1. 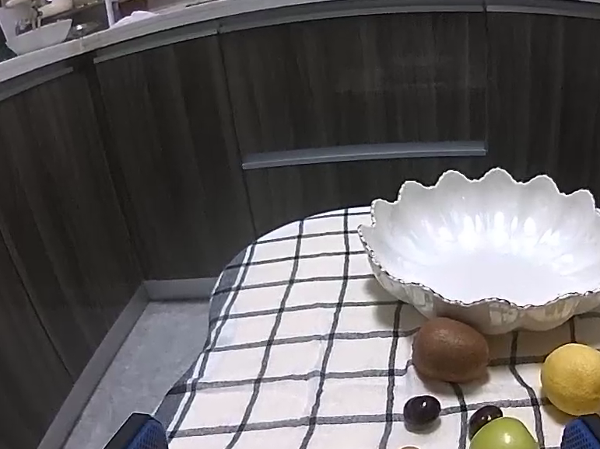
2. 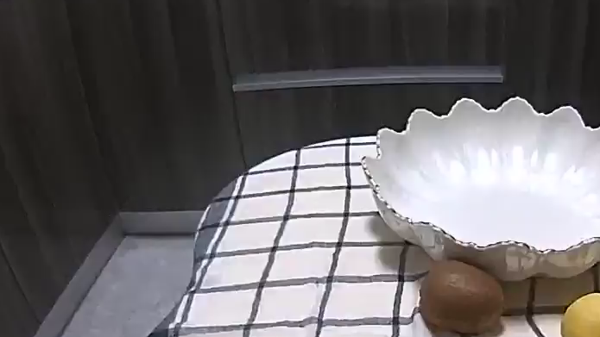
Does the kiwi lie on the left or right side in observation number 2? right
